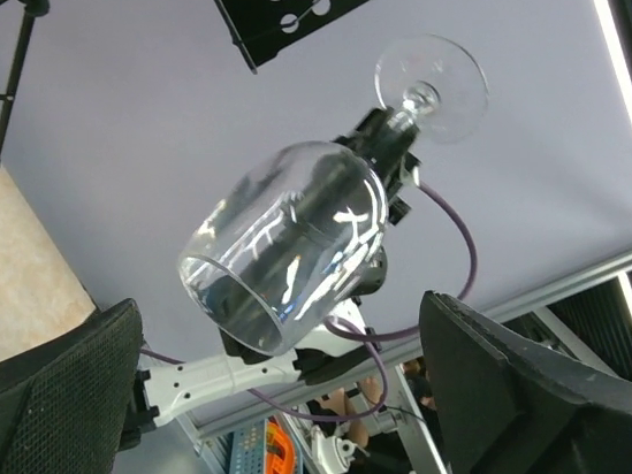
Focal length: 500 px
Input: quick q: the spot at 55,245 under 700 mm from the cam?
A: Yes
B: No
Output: B
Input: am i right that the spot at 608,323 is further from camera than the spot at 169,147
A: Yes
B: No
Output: A
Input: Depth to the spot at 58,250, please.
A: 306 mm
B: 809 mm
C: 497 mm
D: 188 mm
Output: B
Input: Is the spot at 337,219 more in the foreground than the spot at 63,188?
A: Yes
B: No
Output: A
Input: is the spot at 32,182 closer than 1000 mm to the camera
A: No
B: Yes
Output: B
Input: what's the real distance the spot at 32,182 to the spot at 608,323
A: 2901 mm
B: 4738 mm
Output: B
